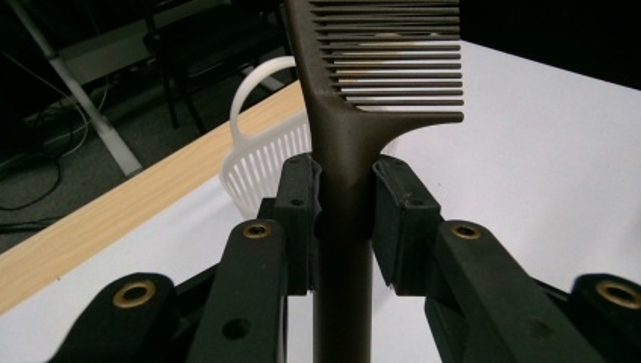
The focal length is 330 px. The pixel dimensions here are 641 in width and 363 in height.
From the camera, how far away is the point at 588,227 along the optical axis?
283 millimetres

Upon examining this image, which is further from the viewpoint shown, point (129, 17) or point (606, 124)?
point (129, 17)

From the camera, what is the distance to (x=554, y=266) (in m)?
0.262

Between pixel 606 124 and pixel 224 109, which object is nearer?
pixel 606 124

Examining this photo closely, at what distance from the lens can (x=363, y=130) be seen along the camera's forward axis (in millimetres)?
95

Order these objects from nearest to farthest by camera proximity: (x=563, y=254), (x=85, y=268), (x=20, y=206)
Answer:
(x=563, y=254), (x=85, y=268), (x=20, y=206)

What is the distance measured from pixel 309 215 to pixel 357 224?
25 millimetres

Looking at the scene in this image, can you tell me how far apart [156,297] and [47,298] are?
0.310 metres

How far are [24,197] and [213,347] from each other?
170.4cm

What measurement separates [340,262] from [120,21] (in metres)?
1.847

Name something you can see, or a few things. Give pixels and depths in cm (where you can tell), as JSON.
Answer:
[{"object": "handle", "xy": [342, 227], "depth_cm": 9.7}, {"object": "teeth", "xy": [401, 68]}]

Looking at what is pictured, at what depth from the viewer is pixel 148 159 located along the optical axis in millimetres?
1377

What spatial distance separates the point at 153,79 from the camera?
182.6 centimetres

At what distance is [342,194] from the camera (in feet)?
0.315

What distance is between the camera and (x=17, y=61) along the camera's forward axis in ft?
4.206

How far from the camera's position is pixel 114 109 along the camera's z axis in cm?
165.1

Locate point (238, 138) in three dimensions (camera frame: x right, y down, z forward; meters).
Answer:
(-0.062, -0.032, 0.245)

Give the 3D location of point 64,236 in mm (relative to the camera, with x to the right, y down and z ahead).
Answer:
(-274, 59, 347)
